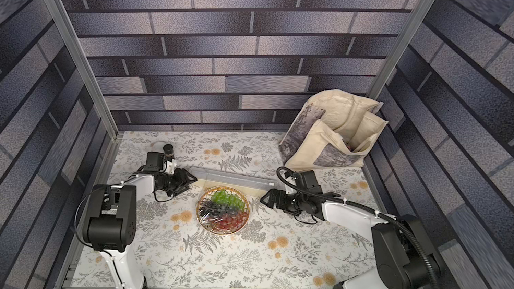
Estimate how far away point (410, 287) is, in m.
0.440
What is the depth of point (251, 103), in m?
1.155
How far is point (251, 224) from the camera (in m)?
0.935
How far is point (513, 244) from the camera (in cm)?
57.6
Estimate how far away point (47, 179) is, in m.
0.796
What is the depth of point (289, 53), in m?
0.977
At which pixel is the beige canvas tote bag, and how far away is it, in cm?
(334, 129), 109.1 cm
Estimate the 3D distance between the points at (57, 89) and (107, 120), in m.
0.349
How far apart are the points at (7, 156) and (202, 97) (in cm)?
72.5
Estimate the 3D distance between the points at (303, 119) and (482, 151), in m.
0.498
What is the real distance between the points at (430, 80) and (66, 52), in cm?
124.6
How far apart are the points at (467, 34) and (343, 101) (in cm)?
38.4
